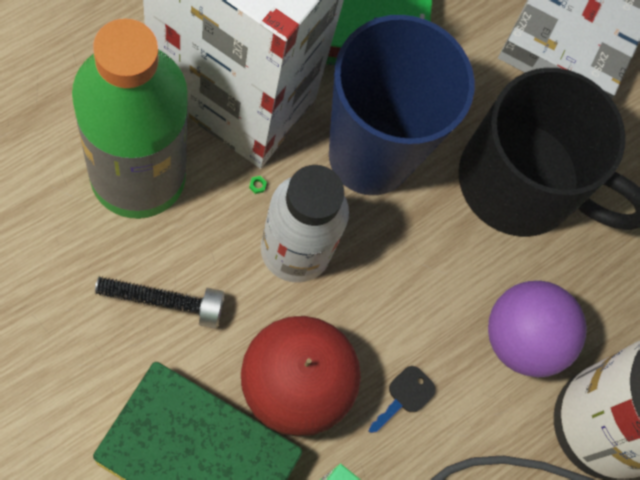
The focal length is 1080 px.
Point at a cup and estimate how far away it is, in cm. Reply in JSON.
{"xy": [396, 99], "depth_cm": 66.3}
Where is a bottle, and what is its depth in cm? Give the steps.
Pixel: (132, 121)
Edge pixels: (76, 119), (186, 119)
Size in the image = 186 − 76 = 110 px
Real size ≈ 5.6 cm
Depth = focal length × real size ÷ size in the image = 1080 × 5.6 ÷ 110 = 55.0 cm
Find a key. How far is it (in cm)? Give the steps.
Pixel: (406, 394)
Edge pixels: (369, 432), (425, 375)
Size in the image = √((425 − 369)² + (432 − 375)²) = 80 px
Real size ≈ 4.8 cm
Depth = focal length × real size ÷ size in the image = 1080 × 4.8 ÷ 80 = 64.8 cm
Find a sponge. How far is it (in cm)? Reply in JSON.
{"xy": [190, 436], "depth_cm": 59.0}
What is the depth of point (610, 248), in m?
0.686
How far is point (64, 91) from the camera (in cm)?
67.3
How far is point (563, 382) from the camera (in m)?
0.655
